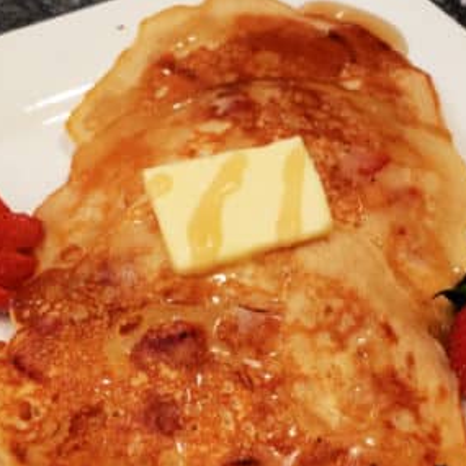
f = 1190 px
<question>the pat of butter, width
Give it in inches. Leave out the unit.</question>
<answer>1</answer>
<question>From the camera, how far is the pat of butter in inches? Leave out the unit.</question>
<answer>12</answer>
